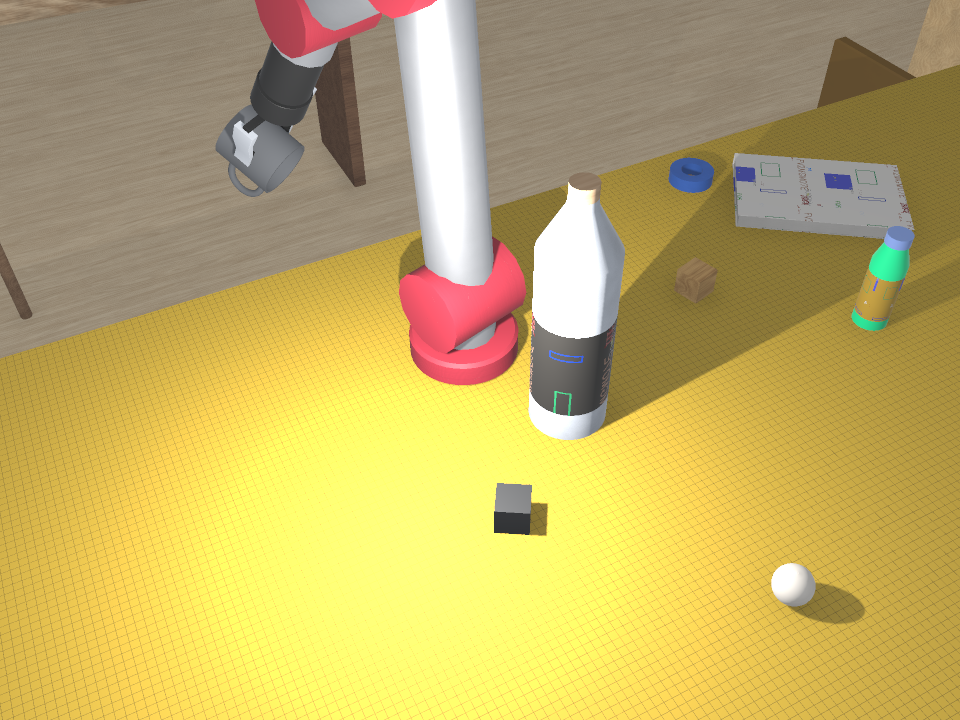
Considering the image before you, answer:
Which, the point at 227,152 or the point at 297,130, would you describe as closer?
the point at 227,152

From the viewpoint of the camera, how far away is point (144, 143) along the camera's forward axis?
2.90m

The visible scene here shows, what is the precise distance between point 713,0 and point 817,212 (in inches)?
100.95

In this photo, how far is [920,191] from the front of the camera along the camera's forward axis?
1392 mm

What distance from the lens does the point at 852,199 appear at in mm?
1346

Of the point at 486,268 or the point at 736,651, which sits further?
the point at 486,268

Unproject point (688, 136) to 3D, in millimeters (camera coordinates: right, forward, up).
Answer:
(636, 2898, 681)

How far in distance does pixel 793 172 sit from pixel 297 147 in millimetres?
716

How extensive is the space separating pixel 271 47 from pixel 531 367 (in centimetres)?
50.6

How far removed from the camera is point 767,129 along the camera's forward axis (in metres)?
1.52

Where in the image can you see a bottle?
(883, 280)

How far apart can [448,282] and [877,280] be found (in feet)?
1.69

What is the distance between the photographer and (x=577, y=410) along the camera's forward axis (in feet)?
3.36

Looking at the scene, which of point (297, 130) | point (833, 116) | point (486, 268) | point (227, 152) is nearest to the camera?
point (486, 268)

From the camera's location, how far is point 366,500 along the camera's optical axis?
3.285ft

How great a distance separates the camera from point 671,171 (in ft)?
4.60

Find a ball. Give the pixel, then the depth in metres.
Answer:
(793, 584), 0.882 metres

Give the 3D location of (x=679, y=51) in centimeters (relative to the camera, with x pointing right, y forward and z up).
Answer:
(69.1, 329.2, 106.8)

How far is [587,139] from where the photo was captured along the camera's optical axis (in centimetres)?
289.2
